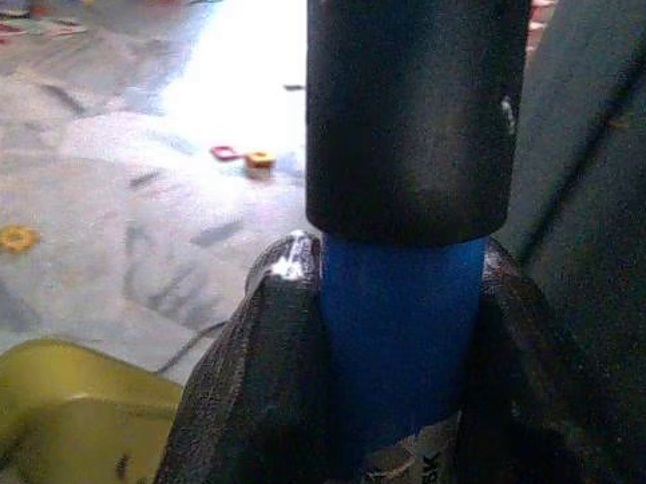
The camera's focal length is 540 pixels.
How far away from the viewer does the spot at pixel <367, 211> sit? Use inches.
The z-distance from the camera to the spot at pixel <367, 211> is 2.4 in.

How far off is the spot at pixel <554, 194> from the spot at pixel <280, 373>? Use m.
The straight-line distance between the spot at pixel <280, 373> and the spot at pixel <554, 194> is 0.579 m.

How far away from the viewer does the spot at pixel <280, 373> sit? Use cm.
The camera is separated from the spot at pixel <280, 373> by 6.1 cm.

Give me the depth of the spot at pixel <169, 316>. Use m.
From where the picture was taken, the spot at pixel <169, 316> is about 1.161 m away.

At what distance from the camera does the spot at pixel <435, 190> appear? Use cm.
The z-distance from the camera to the spot at pixel <435, 190> is 6.0 cm.

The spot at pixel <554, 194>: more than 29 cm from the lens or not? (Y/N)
Y

